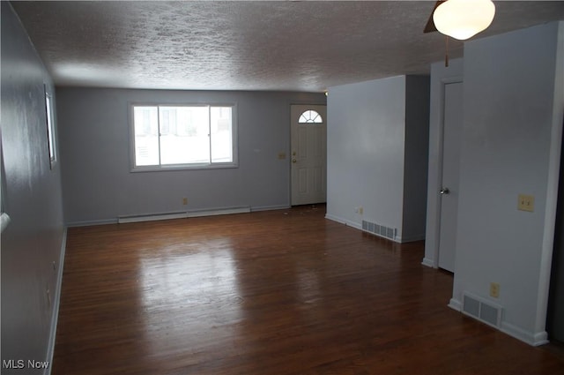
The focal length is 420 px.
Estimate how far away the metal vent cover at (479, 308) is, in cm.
344.3
